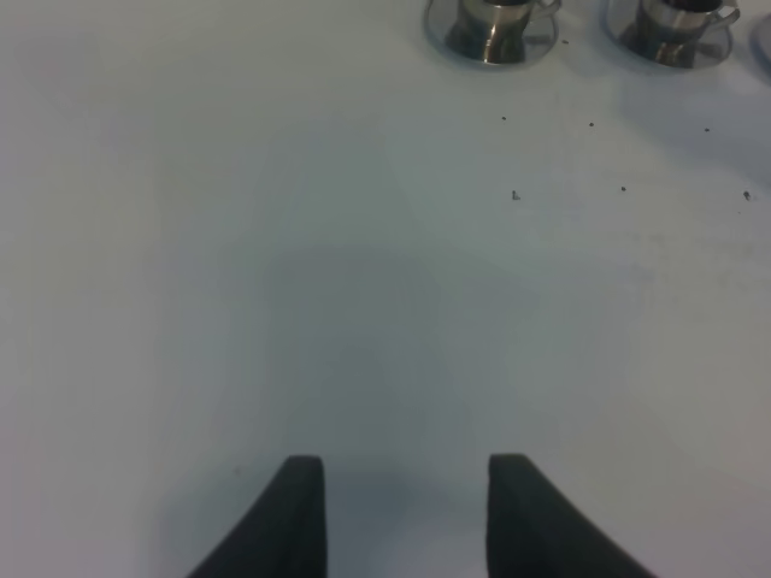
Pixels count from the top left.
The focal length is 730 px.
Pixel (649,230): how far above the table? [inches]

approximately 0.0 inches

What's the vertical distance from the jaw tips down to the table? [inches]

approximately 7.8 inches

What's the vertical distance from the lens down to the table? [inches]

approximately 12.5 inches

